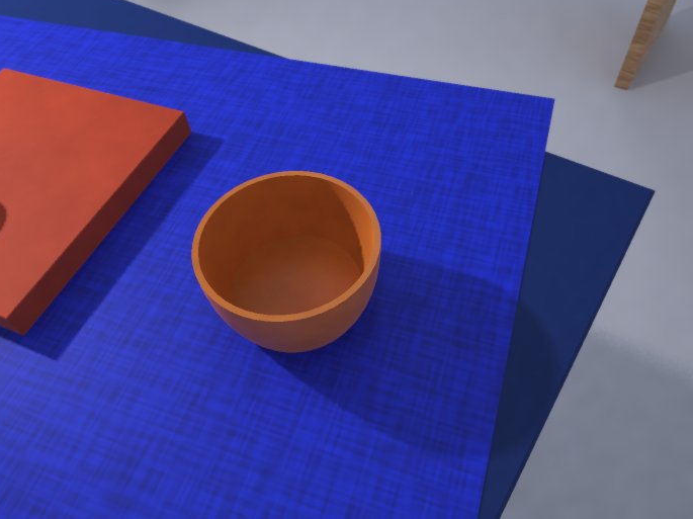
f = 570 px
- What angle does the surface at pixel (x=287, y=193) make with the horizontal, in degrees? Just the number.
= 86
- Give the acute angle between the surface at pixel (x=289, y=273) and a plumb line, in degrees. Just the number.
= 90
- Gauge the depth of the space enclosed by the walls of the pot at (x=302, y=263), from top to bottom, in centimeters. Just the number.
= 4.7
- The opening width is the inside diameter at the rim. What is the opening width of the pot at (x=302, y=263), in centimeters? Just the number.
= 9.4
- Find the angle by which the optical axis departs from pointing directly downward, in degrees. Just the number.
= 36
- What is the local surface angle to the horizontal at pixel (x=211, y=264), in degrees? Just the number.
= 82
